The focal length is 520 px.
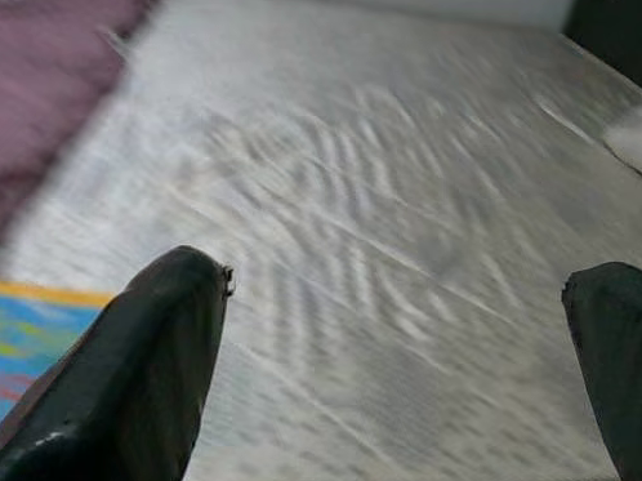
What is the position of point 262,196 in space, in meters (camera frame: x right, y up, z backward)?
(-0.065, 0.048, -0.592)

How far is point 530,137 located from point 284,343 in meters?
0.617

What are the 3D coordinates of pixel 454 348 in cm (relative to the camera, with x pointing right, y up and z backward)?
(11.4, -9.3, -43.8)

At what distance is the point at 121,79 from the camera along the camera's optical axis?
79.6cm

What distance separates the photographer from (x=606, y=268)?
0.090m

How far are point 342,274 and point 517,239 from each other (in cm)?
22.8

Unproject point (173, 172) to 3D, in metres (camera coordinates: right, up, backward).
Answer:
(-0.167, 0.077, -0.610)

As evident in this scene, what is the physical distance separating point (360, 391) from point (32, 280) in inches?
11.21

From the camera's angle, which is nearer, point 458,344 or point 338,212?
point 458,344

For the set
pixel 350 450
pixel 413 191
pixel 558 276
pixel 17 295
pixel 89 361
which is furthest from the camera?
pixel 413 191

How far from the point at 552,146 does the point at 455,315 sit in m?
0.488

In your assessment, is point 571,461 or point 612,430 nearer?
point 612,430

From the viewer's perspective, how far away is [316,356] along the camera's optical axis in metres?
0.414

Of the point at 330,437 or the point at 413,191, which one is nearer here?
the point at 330,437

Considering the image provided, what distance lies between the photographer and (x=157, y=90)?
783mm

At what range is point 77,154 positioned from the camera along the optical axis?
615 millimetres

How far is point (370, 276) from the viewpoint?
502 mm

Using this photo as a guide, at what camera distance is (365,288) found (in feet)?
1.597

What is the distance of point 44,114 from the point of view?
2.078ft

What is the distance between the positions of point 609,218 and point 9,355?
0.670 m

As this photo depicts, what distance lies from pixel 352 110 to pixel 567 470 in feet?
2.000

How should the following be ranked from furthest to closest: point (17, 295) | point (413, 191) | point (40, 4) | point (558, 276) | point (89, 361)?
point (40, 4) > point (413, 191) > point (558, 276) > point (17, 295) > point (89, 361)

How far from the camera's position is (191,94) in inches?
30.99
